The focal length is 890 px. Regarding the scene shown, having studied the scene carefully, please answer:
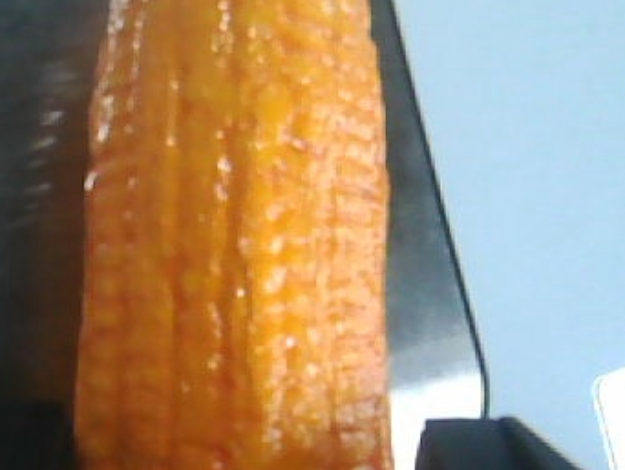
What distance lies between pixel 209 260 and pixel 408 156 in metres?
0.086

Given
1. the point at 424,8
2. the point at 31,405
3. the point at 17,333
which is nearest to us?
the point at 31,405

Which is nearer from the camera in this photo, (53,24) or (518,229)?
(53,24)

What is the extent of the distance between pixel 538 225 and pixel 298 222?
0.149 metres

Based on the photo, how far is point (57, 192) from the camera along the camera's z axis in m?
0.148

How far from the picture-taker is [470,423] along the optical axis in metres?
0.110

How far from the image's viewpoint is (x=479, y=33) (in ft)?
0.810

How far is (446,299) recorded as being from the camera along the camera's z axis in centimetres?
18.5

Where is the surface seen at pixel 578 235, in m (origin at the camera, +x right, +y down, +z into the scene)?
(0.074, 0.000, 0.255)

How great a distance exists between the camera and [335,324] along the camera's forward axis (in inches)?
4.44

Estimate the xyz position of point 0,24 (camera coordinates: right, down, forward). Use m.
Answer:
(-0.052, -0.035, 0.148)

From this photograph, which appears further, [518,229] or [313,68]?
[518,229]

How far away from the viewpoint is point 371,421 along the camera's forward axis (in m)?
0.115

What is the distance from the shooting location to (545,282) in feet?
0.809

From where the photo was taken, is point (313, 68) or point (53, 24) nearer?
point (313, 68)

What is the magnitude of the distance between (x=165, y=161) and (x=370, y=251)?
3.0 cm

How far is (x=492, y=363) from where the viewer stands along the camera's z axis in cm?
23.4

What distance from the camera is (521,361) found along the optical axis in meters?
0.239

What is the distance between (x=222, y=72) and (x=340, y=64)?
0.057 feet

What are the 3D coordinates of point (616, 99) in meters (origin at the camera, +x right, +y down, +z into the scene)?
(0.088, -0.039, 0.269)

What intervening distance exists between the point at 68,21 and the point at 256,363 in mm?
80

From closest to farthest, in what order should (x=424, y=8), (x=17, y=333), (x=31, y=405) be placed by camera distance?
(x=31, y=405) → (x=17, y=333) → (x=424, y=8)

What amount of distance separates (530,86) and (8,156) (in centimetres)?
15.7
